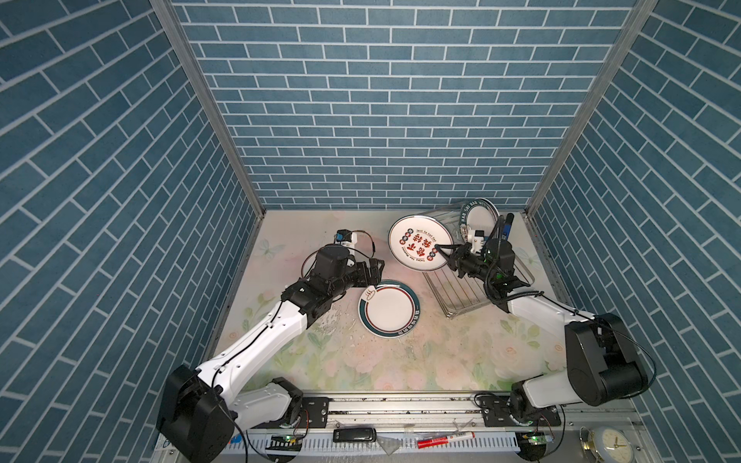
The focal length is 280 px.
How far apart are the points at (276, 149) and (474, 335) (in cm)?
94.0
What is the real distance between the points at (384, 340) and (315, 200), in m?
0.673
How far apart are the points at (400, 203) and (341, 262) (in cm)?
70.2
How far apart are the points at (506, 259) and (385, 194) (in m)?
0.653
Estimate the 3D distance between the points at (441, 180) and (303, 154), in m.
0.545
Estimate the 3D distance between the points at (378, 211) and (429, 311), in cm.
52.4
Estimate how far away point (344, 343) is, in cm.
87.6
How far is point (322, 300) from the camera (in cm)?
56.7
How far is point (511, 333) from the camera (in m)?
0.896
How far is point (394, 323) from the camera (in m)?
0.896
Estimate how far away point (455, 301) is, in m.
0.959
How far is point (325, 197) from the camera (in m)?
1.227
